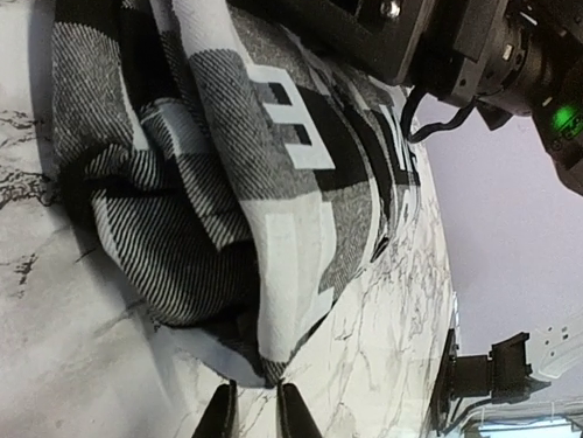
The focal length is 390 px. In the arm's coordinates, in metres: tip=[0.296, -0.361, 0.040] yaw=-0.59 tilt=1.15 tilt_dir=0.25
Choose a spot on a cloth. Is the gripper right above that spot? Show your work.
Cloth: pixel (238, 164)
Where the gripper would land: (173, 387)
Error right in the picture ≈ -0.022 m, ignoring height (the point only appears right of the landing spot because of the viewpoint)
Error up in the picture ≈ 0.055 m
Picture right, in the arm's axes = (cos(yaw), sin(yaw)) = (cos(-0.59), sin(-0.59)) = (0.831, -0.556)
Picture up, in the arm's axes = (-sin(yaw), cos(yaw)) = (0.556, 0.831)
Move = error right × picture right + error up × picture up = -0.022 × (0.831, -0.556) + 0.055 × (0.556, 0.831) = (0.012, 0.058) m
Target = tip + move = (0.296, -0.361) + (0.012, 0.058) = (0.308, -0.303) m
Length of the move = √(0.012² + 0.058²) = 0.059 m
Lined up (within 0.02 m)? 0.059 ≥ 0.02, so no
